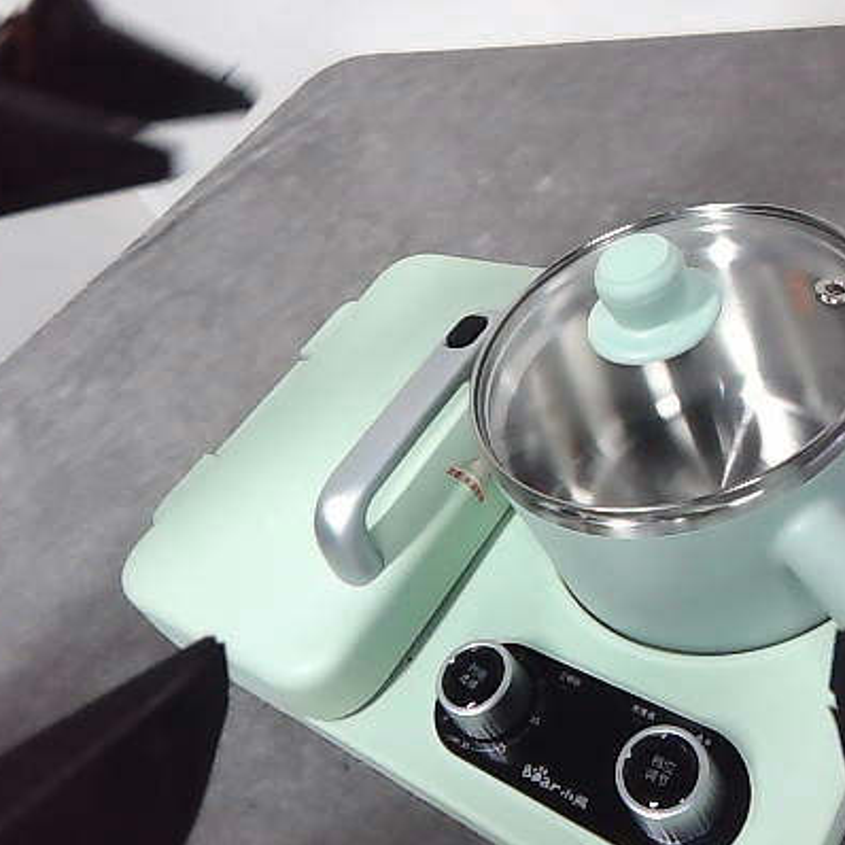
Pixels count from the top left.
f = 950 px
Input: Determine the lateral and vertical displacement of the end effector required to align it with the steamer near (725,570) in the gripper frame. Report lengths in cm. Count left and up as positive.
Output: -6.5, -8.6
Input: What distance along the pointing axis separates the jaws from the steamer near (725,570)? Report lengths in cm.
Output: 17.8
